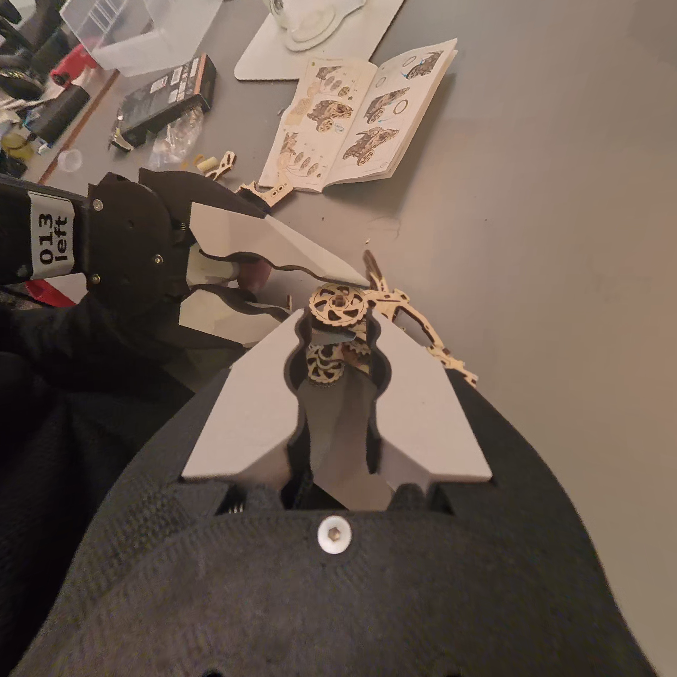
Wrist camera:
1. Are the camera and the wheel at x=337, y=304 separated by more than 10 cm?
yes
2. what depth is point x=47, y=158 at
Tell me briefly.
Somewhere near 57.4 cm.
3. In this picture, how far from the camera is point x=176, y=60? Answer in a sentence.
The depth is 48.4 cm.
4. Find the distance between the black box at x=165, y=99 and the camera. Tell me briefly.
Maybe 42.2 cm.
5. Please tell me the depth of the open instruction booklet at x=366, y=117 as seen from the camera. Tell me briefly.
Around 28.5 cm.
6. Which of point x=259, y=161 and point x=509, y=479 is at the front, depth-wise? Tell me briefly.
point x=509, y=479
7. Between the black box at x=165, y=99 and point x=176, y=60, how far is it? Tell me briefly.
Around 13.4 cm, point to point.
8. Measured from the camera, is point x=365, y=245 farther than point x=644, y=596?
yes
